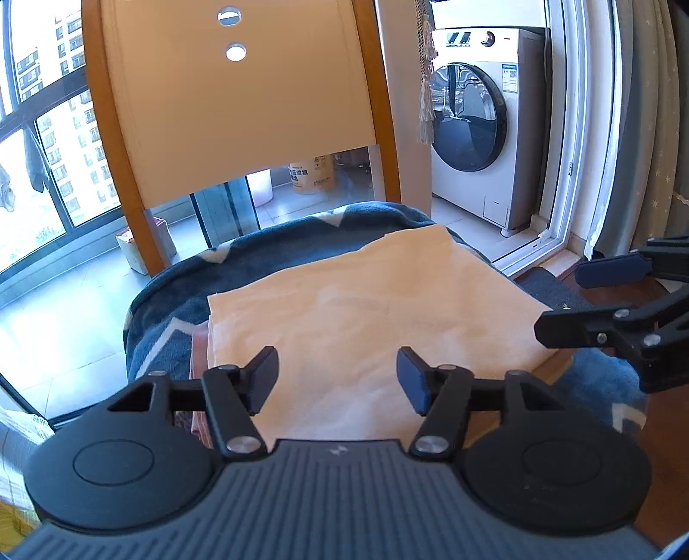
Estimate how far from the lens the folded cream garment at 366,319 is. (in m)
0.205 m
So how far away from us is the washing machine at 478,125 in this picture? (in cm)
108.5 cm
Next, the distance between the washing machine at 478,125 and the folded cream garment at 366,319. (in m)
1.202 m
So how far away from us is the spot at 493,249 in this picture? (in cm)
115.9 cm
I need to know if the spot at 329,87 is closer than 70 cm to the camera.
Yes
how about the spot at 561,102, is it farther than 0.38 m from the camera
Yes
